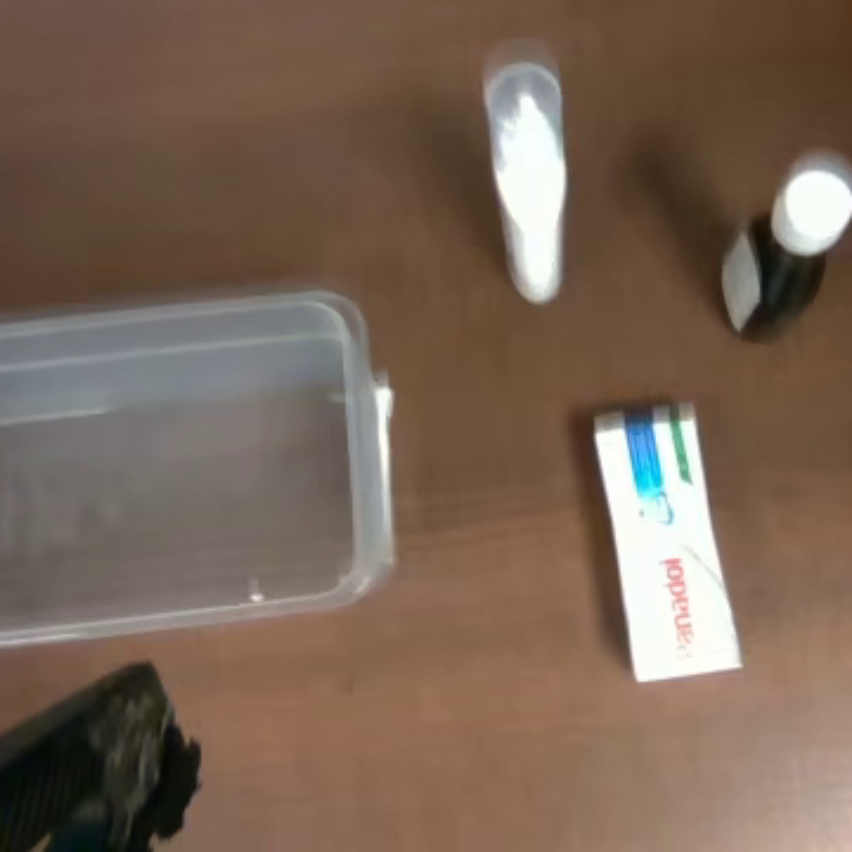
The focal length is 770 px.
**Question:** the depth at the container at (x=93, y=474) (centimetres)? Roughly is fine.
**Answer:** It's 41 centimetres away.

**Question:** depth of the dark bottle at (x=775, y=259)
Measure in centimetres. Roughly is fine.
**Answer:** I'd say 35 centimetres.

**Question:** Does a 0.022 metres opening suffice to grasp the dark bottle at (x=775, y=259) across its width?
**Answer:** No.

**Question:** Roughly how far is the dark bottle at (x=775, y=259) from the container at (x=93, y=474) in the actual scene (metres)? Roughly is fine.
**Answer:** Looks like 0.37 metres.

